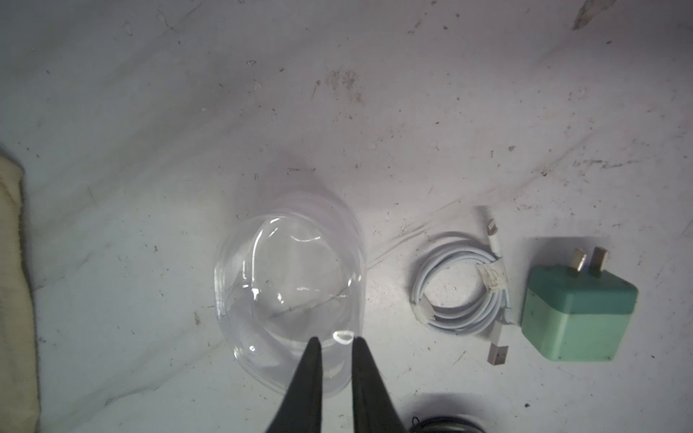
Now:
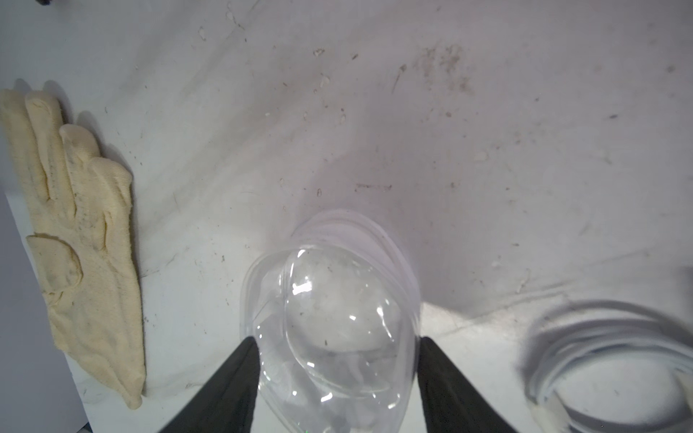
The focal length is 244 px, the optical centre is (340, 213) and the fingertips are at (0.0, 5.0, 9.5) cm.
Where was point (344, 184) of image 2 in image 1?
[278, 169]
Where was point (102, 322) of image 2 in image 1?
out of view
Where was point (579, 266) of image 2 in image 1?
[430, 213]
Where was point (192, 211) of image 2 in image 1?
[114, 204]
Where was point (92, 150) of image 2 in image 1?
out of view
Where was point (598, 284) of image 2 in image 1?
[440, 223]
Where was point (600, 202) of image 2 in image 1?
[436, 173]
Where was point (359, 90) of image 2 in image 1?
[286, 95]
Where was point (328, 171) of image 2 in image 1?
[263, 159]
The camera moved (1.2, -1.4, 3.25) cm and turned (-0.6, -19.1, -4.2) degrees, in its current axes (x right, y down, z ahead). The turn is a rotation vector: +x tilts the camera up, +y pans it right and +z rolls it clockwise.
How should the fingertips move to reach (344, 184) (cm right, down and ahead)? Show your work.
Same point in image 1: (278, 169)
Lens distortion: small
With the camera's turn undone = (278, 169) rotated by (0.6, 19.1, 4.2) degrees = (364, 166)
Shift in x = 364 - 344 = 20 px
Pixels from centre = 364 - 340 = 24 px
Depth = (focal length * move right - pixels from centre * move ahead) / shift = (244 * 1.2 - 24 * 3.25) / 20 = (292.8 - 78) / 20 = 214.8 / 20 = 10.7 cm
Right of the camera = (x - centre x) * depth / focal length = (344 - 340) * 10.7 / 244 = 0.2 cm
Down from the camera = (y - centre y) * depth / focal length = (184 - 213) * 10.7 / 244 = -1.3 cm
Offset = (right, down, depth) - fingertips = (0.2, -1.3, 10.7) - (0.0, 5.0, 9.5) = (0.2, -6.3, 1.2) cm
Would closing now pinch that exact spot? no
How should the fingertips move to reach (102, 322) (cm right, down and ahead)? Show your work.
Same point in image 1: out of view, so can't triangulate
Estimated depth ~ 21.9 cm
Right of the camera ~ -21.4 cm
Down from the camera ~ 9.1 cm
Offset = (right, down, depth) - fingertips = (-21.4, 9.1, 21.9) - (0.0, 5.0, 9.5) = (-21.4, 4.1, 12.4) cm
Would closing now pinch that exact spot? no
